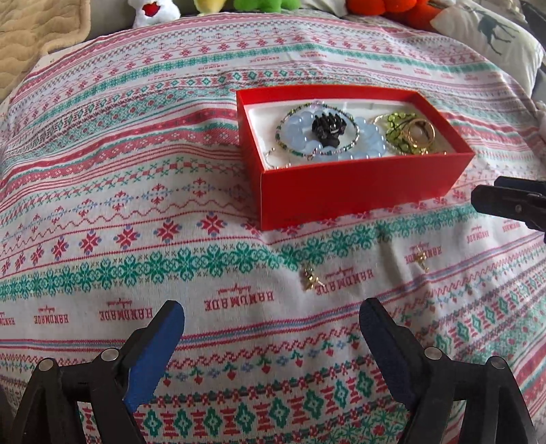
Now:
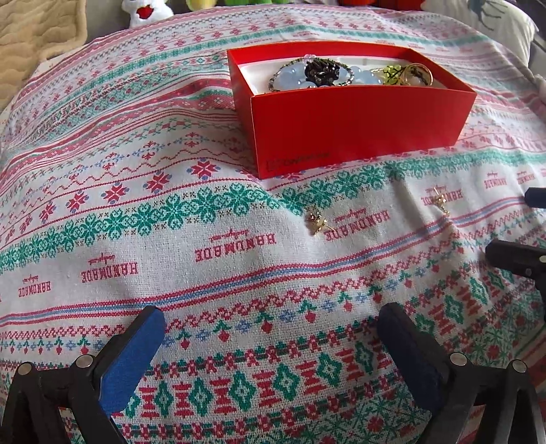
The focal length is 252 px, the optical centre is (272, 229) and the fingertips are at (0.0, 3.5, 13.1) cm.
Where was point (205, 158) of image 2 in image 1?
[213, 212]
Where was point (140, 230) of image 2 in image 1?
[154, 278]
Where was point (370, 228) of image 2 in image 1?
[355, 285]
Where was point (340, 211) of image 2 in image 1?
[331, 268]
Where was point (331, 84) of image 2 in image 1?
[336, 147]
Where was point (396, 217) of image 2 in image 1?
[379, 275]
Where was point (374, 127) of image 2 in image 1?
[371, 190]
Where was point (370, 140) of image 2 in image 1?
[366, 198]
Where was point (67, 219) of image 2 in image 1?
[81, 260]
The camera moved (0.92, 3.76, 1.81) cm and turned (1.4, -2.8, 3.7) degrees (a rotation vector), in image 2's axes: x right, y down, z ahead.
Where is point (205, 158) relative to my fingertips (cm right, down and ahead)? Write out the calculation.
Match in image 1: (213, 212)
Lens distortion: small
Corrected for the turn = (213, 212) rotated by (-1.4, 2.8, -3.7) degrees = (225, 222)
Parallax in y = 222 - 158 = 64 px
Pixels from centre = 222 - 229 = -7 px
Depth = (focal length * move down - pixels from centre * move ahead) / parallax = (252 * 3.76 - (-7) * 1.81) / 64 = (947.52 - (-12.67)) / 64 = 960.19 / 64 = 15.0 cm
Right of the camera ≈ -4.2 cm
Down from the camera ≈ -4.4 cm
From the fingertips = (right, down, depth) - fingertips = (-4.2, -4.4, 15.0) - (0.0, 3.5, 13.1) = (-4.2, -7.9, 1.9) cm
If I closed now, would that point be between the fingertips? no
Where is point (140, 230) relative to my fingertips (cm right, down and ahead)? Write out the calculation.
Match in image 1: (154, 278)
Lens distortion: too large to triangulate
Estimated depth ≈ 12.0 cm
Right of the camera ≈ -7.0 cm
Down from the camera ≈ 0.1 cm
From the fingertips = (right, down, depth) - fingertips = (-7.0, 0.1, 12.0) - (0.0, 3.5, 13.1) = (-7.0, -3.4, -1.1) cm
If I closed now, would that point be between the fingertips? no
